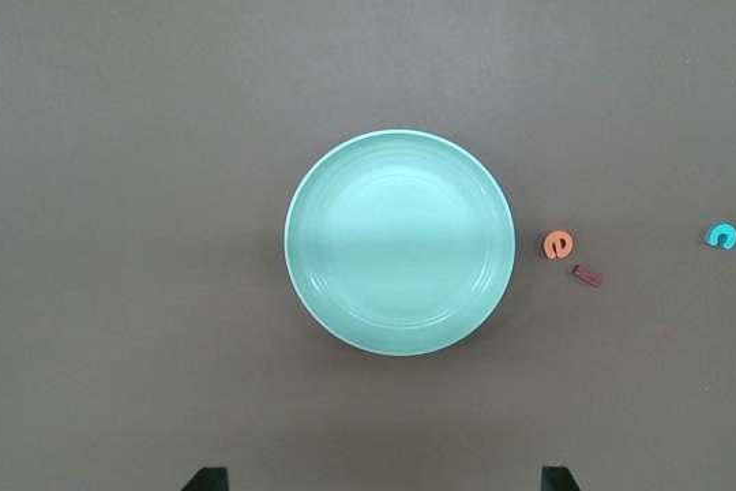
| the green plate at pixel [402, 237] offset above or below gripper aim (wrist camera) | Up 7.1 cm |
| the green plate depth value | 47.3 cm |
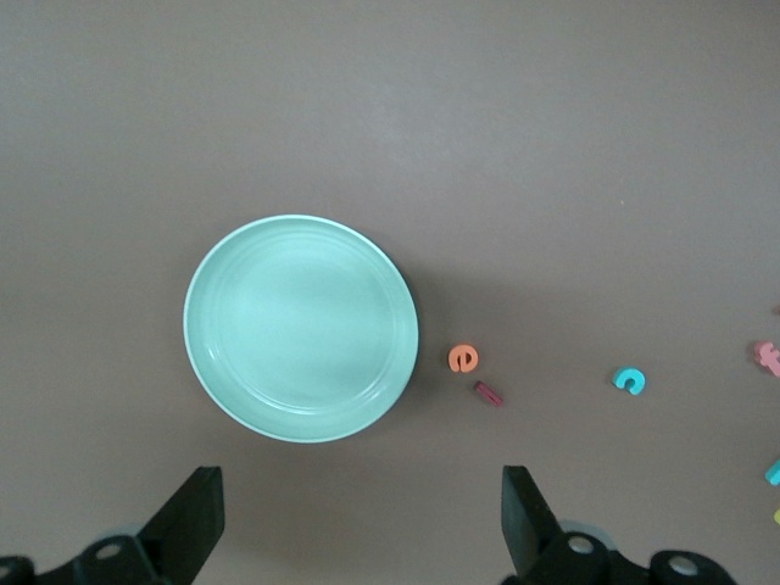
| the green plate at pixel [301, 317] offset above or below gripper aim (wrist camera) | Up 2.3 cm |
| the green plate depth value | 41.3 cm |
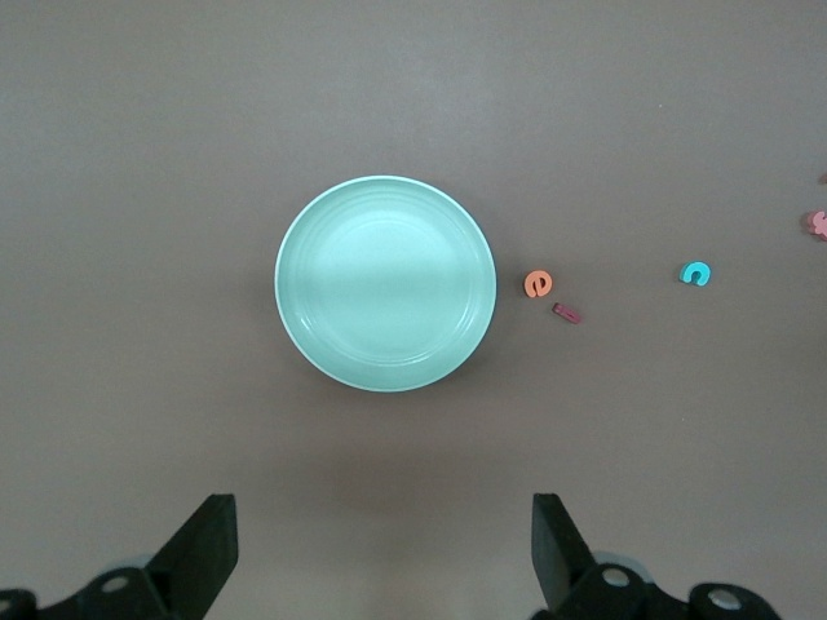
| the green plate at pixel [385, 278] offset above or below gripper aim (wrist camera) | Up 7.0 cm |
| the green plate depth value | 46.7 cm |
